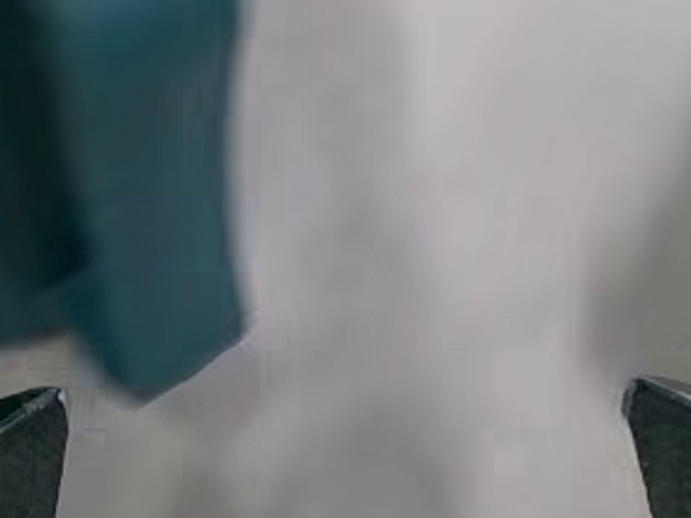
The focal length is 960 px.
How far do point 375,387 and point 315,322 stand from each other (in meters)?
0.01

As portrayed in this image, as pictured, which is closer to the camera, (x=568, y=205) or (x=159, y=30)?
(x=159, y=30)

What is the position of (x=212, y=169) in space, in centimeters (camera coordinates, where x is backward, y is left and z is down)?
(-9.5, 1.3, -0.9)

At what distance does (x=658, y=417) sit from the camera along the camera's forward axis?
0.313ft

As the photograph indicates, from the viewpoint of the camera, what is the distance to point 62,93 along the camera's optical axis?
0.255ft

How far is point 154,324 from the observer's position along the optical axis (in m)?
0.11

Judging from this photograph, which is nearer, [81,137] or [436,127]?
[81,137]

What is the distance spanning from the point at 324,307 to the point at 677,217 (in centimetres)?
5.7

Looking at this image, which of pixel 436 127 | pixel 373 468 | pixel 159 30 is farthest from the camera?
pixel 436 127

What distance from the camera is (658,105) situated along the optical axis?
0.17m

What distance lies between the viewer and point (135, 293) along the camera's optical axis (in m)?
0.10

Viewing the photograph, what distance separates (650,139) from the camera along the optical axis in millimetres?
165

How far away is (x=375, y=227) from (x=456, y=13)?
5.4 centimetres

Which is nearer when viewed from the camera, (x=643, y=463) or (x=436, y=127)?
(x=643, y=463)

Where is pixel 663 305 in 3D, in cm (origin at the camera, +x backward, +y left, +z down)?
(-14.4, -4.6, 0.7)

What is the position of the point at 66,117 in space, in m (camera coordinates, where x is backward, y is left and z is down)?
(-0.080, 0.024, -0.012)

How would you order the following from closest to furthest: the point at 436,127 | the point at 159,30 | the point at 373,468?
the point at 159,30, the point at 373,468, the point at 436,127

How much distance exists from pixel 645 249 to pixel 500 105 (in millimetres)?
36

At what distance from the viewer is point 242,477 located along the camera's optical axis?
0.12m

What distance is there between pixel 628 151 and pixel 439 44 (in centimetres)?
3.9

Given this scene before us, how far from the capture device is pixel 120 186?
8.6 cm

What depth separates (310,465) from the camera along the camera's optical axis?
0.12 metres

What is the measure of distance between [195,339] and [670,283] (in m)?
0.07
